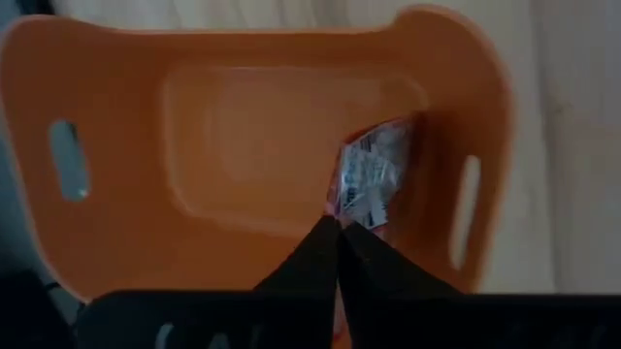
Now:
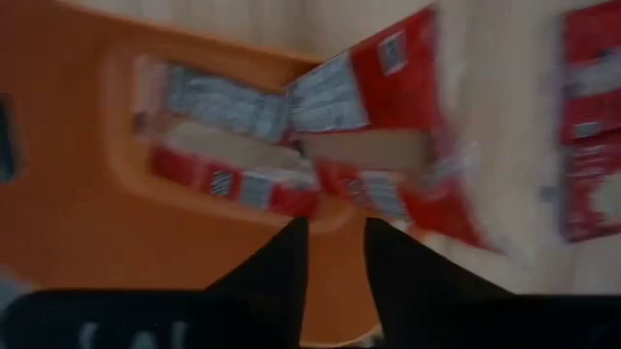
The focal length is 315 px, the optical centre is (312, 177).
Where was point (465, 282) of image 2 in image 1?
on the gripper
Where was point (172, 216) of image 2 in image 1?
[225, 233]
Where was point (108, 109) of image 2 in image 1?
[165, 131]
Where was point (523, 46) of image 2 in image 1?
out of view
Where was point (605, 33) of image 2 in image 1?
out of view
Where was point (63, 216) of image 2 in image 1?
[123, 231]
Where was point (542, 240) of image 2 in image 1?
out of view
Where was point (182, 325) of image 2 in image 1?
on the gripper
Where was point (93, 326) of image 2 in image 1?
on the gripper
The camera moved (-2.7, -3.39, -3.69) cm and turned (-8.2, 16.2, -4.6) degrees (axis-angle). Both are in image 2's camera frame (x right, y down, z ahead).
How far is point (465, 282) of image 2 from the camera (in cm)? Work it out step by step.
In image 1: it moves with the camera, so can't triangulate
Depth ~ 6.2 cm
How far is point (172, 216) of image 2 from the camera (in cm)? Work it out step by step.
In image 1: (225, 233)
Lens distortion: small
With the camera's turn undone = (225, 233) rotated by (8.2, -16.2, 4.6) degrees = (117, 180)
Shift in x = 117 - 172 = -55 px
Pixels from centre = 117 - 312 = -195 px
Depth = (focal length * move right - pixels from centre * move ahead) / shift = (315 * (-2.7) - (-195) * (-3.69)) / (-55) = (-850.5 - 719.55) / (-55) = -1570.05 / (-55) = 28.5 cm
